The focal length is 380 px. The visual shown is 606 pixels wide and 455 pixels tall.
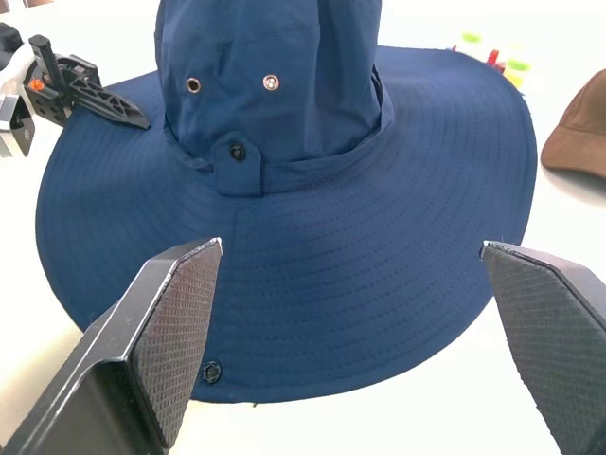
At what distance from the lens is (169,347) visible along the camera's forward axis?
0.070 m

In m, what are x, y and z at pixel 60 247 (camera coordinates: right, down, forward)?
(-0.120, 0.010, 0.186)

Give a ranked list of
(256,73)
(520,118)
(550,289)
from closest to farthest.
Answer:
(550,289), (256,73), (520,118)

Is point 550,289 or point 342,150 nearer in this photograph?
point 550,289

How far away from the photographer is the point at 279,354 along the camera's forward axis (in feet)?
0.501

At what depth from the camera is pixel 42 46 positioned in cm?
25.6

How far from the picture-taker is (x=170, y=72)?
0.174 metres

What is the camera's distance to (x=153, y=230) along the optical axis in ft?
0.620

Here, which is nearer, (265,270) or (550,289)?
(550,289)

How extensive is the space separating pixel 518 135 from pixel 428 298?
4.74 inches

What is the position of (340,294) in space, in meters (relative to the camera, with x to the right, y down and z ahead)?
(0.018, 0.029, 0.163)

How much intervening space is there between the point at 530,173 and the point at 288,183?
0.427 feet

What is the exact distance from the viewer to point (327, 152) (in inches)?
7.35

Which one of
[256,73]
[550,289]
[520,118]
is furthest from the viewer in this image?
[520,118]

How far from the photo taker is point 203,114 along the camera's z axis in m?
0.176

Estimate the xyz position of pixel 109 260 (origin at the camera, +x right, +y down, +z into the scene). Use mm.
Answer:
(-92, 16, 182)

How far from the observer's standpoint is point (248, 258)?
0.172 m

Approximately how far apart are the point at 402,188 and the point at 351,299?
0.214 feet

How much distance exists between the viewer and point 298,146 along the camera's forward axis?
177mm

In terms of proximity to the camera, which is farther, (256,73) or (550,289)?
(256,73)

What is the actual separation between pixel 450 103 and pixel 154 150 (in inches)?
7.12

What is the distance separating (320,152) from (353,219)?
37 millimetres
